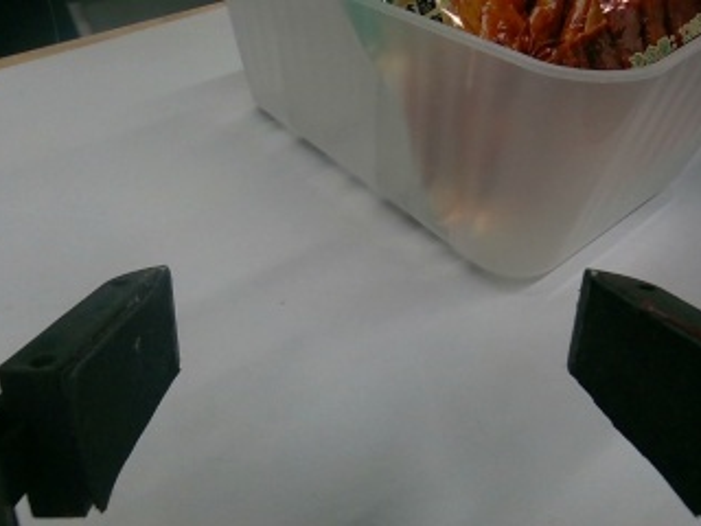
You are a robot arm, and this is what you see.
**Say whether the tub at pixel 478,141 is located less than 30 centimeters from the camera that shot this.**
yep

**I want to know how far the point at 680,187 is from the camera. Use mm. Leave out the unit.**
245

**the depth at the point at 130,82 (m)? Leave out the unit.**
0.338

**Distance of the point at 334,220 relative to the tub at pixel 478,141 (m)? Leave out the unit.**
0.085

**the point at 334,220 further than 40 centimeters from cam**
nope

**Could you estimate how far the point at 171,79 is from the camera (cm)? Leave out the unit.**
33.9

